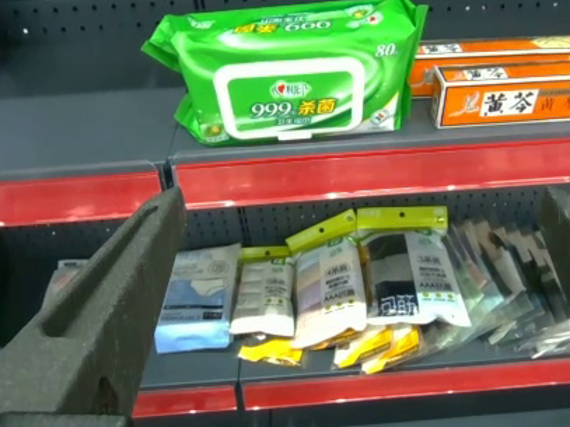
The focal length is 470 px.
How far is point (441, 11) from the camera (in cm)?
61.4
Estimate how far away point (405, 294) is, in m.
0.681
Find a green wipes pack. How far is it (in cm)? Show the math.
Pixel: (294, 70)
Opposite edges: (282, 8), (296, 139)
Span in pixels = √((296 − 282)² + (139 − 8)²) = 132 px
Actual span ≈ 10.4 cm
Depth = focal length × actual span ÷ span in pixels = 470 × 10.4 ÷ 132 = 37.0 cm
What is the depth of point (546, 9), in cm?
62.5
